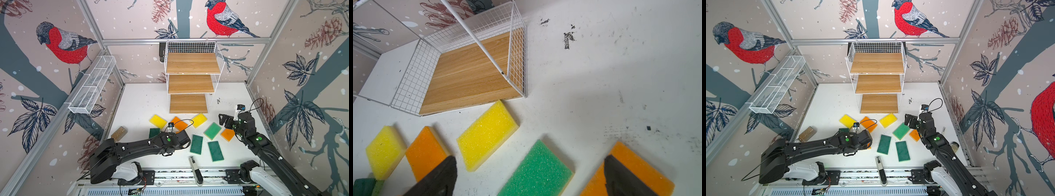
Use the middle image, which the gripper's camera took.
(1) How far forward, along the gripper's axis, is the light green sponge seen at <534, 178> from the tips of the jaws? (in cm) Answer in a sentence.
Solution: Only counting the approach direction, the light green sponge seen at <534, 178> is forward of the fingertip plane by 7.3 cm.
